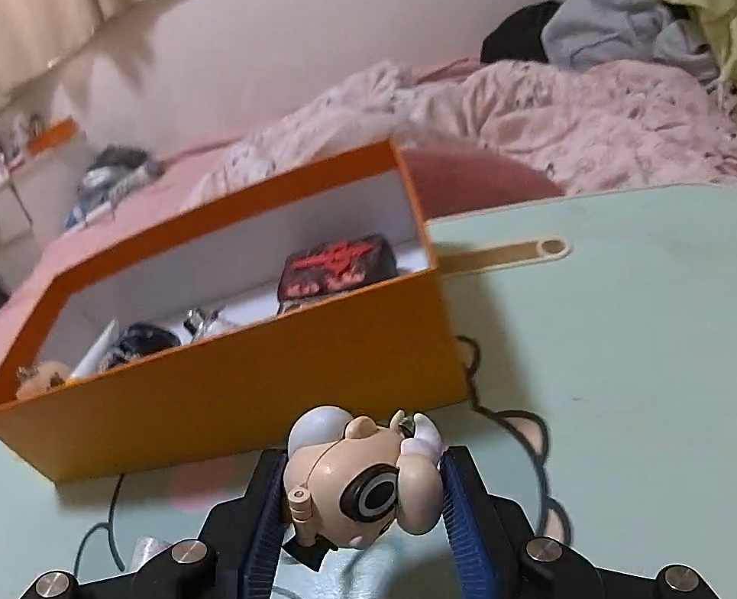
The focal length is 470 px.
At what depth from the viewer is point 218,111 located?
52.09 inches

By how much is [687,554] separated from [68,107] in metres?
1.840

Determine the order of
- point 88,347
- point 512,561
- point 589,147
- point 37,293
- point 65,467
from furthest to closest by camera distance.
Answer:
point 37,293 > point 589,147 > point 88,347 > point 65,467 > point 512,561

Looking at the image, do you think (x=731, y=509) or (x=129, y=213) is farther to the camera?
(x=129, y=213)

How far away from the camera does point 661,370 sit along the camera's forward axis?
6.35 inches

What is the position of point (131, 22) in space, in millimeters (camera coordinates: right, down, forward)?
(-720, -877, 1138)

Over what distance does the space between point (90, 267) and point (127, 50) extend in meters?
1.340

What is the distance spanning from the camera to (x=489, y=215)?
0.280m

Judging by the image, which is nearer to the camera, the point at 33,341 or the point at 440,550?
the point at 440,550

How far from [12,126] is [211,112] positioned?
0.896m

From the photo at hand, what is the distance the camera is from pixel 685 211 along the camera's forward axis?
229mm

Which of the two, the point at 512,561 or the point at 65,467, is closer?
the point at 512,561

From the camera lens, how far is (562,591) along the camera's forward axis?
60mm

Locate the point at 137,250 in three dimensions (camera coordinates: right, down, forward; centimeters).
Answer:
(-14.2, -3.2, 26.6)

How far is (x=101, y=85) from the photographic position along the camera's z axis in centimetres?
126.6

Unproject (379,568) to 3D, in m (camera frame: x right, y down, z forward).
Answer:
(0.004, 0.090, 0.139)

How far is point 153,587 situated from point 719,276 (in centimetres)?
25.0

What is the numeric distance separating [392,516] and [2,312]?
1338 millimetres

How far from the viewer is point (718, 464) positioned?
0.404 feet

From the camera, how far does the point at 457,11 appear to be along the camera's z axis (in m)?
1.072

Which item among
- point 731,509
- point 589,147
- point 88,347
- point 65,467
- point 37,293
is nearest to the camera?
point 731,509

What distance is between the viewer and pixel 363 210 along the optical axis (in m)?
0.260

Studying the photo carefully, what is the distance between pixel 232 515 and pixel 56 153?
1.660m
